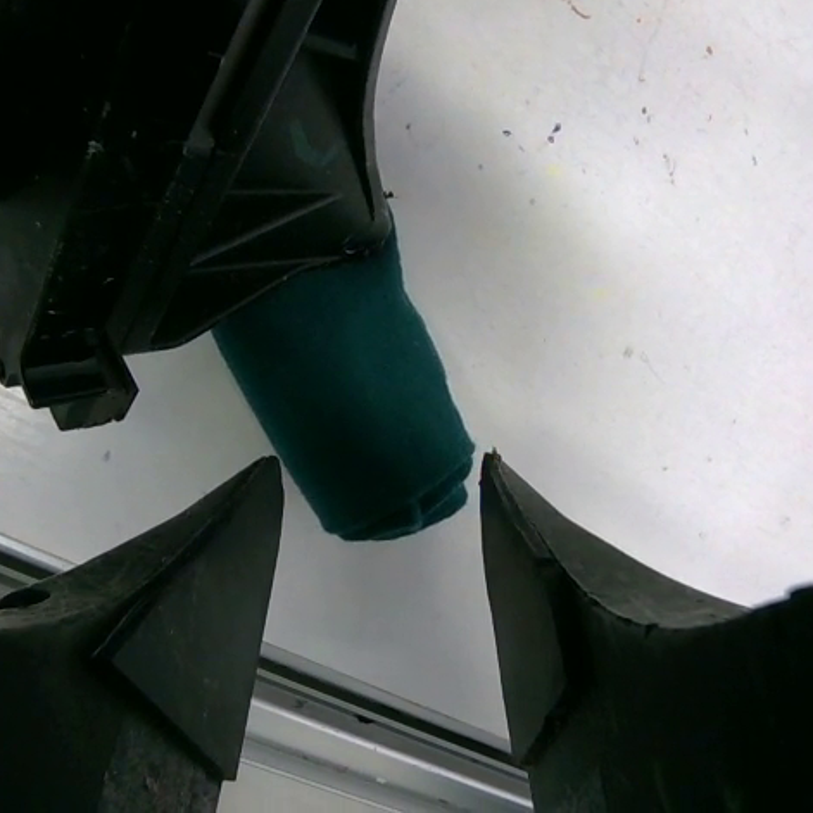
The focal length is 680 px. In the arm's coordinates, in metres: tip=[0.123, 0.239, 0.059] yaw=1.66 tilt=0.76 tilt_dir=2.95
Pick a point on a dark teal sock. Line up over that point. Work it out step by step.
Dark teal sock: pixel (334, 363)
Going straight down, the gripper lands at: (369, 466)
Offset right in the image ≈ -0.007 m
Offset up in the image ≈ 0.025 m
Image right, in the arm's axes = (cos(yaw), sin(yaw)) = (cos(1.66), sin(1.66)) = (-0.089, 0.996)
Image up, in the arm's axes = (-sin(yaw), cos(yaw)) = (-0.996, -0.089)
Move = offset right · image right + offset up · image up = -0.007 · (-0.089, 0.996) + 0.025 · (-0.996, -0.089) = (-0.024, -0.009) m
Goal = tip + move = (0.123, 0.239) + (-0.024, -0.009) = (0.099, 0.230) m
Length of the move = √((-0.024)² + (-0.009)²) = 0.026 m
Lined up before the move (within 0.02 m)? 0.026 ≥ 0.02, so no
